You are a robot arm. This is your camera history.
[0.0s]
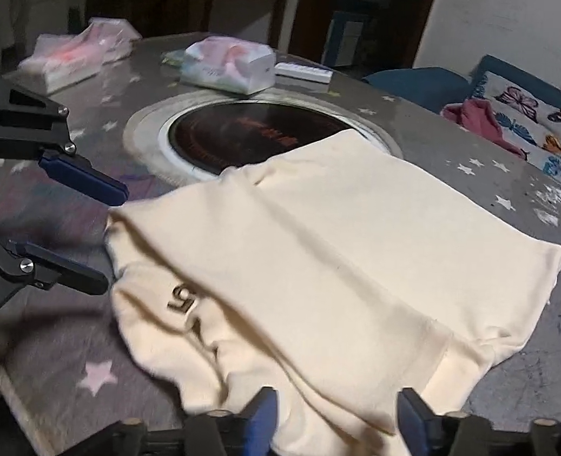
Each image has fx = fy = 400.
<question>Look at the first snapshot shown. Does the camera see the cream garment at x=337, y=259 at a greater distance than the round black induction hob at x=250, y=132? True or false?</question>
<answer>false</answer>
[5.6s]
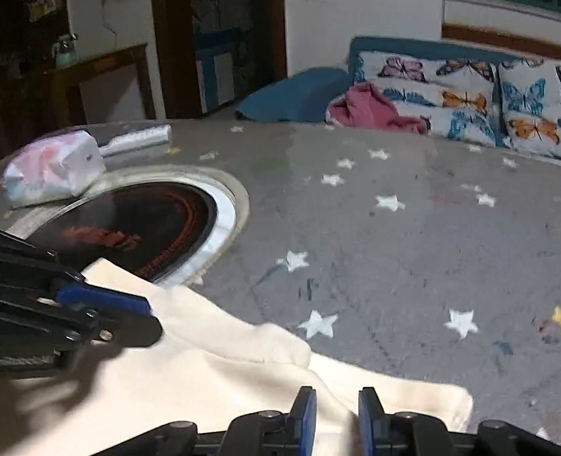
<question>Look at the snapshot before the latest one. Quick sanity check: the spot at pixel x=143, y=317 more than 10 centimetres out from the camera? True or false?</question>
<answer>true</answer>
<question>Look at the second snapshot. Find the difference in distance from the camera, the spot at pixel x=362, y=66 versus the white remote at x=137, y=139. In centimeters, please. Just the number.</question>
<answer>112.5</answer>
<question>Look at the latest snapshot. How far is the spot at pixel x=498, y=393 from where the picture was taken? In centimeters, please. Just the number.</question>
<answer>17.6</answer>
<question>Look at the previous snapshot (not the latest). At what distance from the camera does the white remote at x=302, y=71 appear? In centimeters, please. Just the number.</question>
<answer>66.2</answer>
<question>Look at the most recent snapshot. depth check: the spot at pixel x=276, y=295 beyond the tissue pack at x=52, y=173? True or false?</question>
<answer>false</answer>
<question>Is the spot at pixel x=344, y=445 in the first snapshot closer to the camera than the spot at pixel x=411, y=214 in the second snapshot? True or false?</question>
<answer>true</answer>
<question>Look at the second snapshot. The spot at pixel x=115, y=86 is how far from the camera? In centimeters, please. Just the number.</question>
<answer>249.6</answer>
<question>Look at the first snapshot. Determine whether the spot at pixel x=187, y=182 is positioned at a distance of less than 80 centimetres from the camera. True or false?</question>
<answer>true</answer>
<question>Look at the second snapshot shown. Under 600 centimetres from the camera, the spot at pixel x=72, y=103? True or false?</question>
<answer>true</answer>
